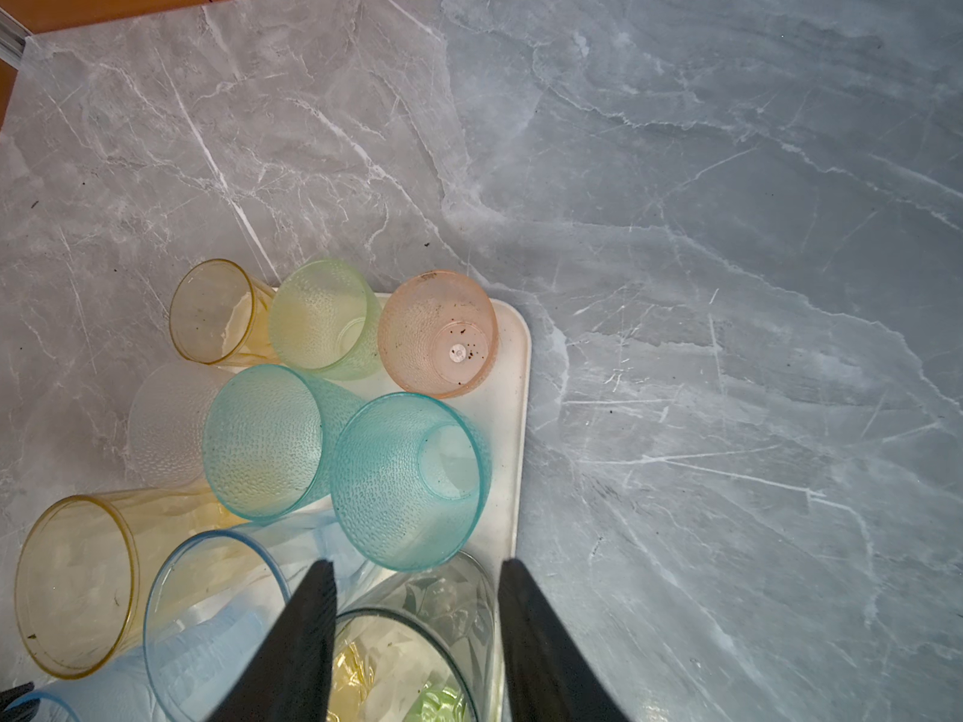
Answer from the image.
Should the TCP slide left or right to align with the tall translucent green faceted tumbler near (327, 307)?
(A) right
(B) left
(B) left

What forward advance puts the fingertips level with the tall translucent green faceted tumbler near (327, 307)?
(A) 39 cm
(B) 19 cm
(C) 83 cm
(B) 19 cm

Are you pointing at the dimpled teal tumbler near (411, 457) closely enough that the miss is under 2.1 cm?
(A) Yes
(B) No
(B) No

Would the gripper still be short of the dimpled teal tumbler near (411, 457) after advancing 3.9 cm in the direction it points?
(A) No
(B) Yes
(B) Yes

